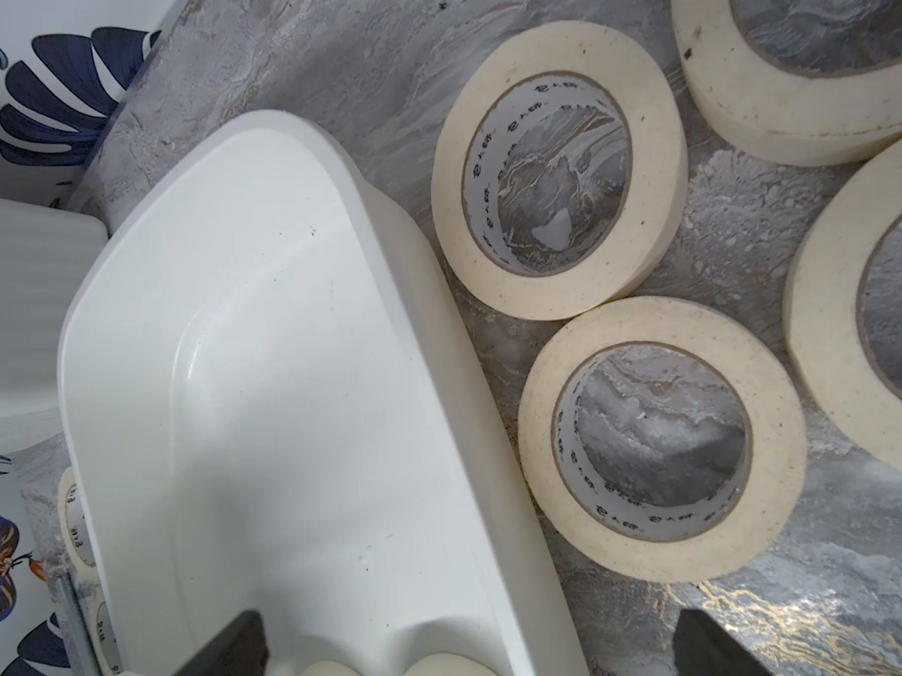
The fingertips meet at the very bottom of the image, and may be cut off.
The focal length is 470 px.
What is the distance that the fingertips are from the roll at (559, 167)? I need it in centimeters. approximately 21.1 centimeters
What's the lateral misalignment of the shallow off-white plastic storage box at (295, 459) relative to the jaws? I need it in centimeters. left 13.8 centimeters
